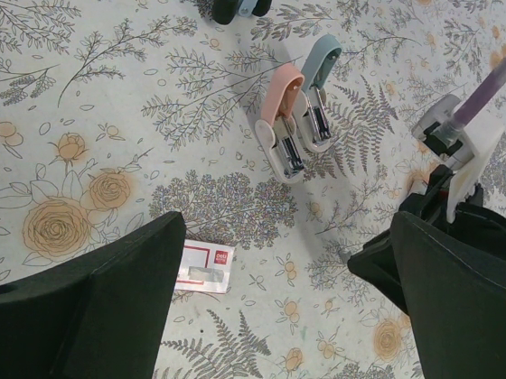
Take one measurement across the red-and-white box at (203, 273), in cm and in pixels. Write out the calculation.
Physical span ≈ 3.6 cm
Edges: (200, 291), (209, 243)
Span in the image = √((209 - 200)² + (291 - 243)²) = 49 px
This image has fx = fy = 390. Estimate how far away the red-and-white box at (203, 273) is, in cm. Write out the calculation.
Distance = focal length × physical span / span in the image = 390 × 3.6 / 49 = 28.7 cm
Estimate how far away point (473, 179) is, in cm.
25.3
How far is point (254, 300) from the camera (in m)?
0.329
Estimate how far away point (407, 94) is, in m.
0.472
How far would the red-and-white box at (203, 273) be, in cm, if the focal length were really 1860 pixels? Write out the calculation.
Distance = focal length × physical span / span in the image = 1860 × 3.6 / 49 = 136.7 cm
